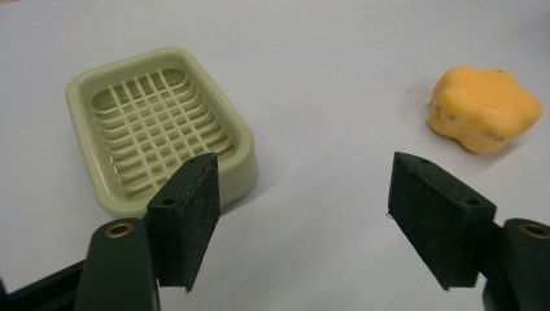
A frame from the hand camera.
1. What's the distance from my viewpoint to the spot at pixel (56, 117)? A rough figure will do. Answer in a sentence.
Judging by eye, the spot at pixel (56, 117) is 20 centimeters from the camera.
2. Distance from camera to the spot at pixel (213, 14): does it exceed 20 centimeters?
yes
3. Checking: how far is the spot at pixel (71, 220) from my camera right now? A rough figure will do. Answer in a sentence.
The camera is separated from the spot at pixel (71, 220) by 16 centimeters.
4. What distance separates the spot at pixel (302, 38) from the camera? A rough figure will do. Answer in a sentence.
The image puts the spot at pixel (302, 38) at a depth of 27 centimeters.
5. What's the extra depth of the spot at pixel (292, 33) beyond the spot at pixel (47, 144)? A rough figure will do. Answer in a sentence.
The camera's distance to the spot at pixel (292, 33) is greater than its distance to the spot at pixel (47, 144) by 9 centimeters.
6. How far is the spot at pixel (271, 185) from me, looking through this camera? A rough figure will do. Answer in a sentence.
Judging by eye, the spot at pixel (271, 185) is 18 centimeters from the camera.
